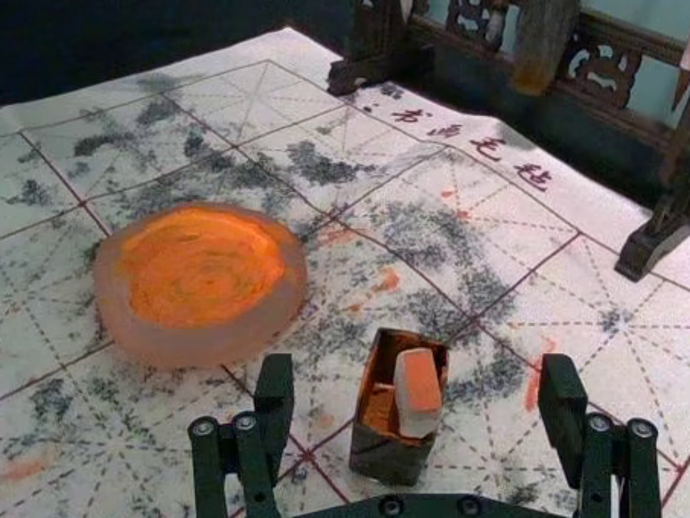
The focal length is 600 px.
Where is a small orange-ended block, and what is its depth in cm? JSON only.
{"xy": [415, 377], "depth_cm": 17.4}
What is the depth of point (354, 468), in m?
0.21
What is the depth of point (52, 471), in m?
0.21
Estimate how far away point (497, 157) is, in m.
0.38
